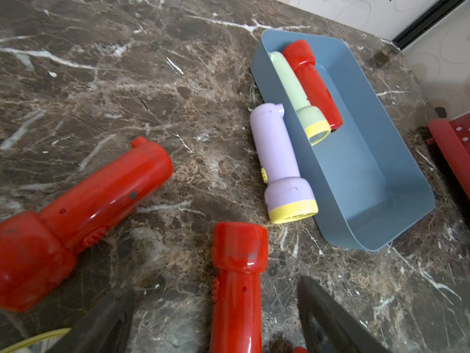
The gap from the gripper tips to the lilac flashlight near <291, 205> is around 10.9 cm.
The gap between the jaw tips and the glossy red plastic cylinder flashlight near <240, 253> is about 5.3 cm.
